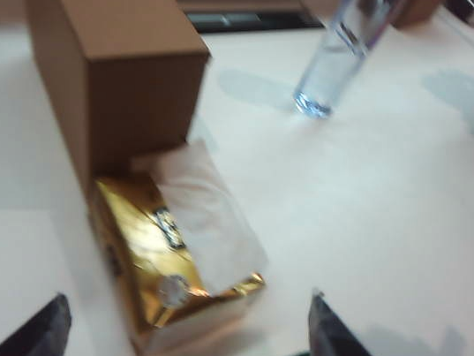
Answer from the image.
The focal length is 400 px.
left shift needed to align gripper with the brown cardboard box at (120, 55)? -> Yes
How far do I shift left or right to line up with the tissue pack at (171, 309)? Reply in plain English. -> Probably 3.0 centimeters left.
How far is the tissue pack at (171, 309) in front of your fingers, counting only the direction they point? Reply in plain English. -> That'd be 12.5 centimeters.
Along the gripper's pointing direction, would the brown cardboard box at (120, 55) lie beyond a 10 centimeters advance? -> Yes
How far should the fingers shift up or down, in the wrist frame, to be in line with the brown cardboard box at (120, 55)? Reply in plain English. -> Approximately 0.7 centimeters up.
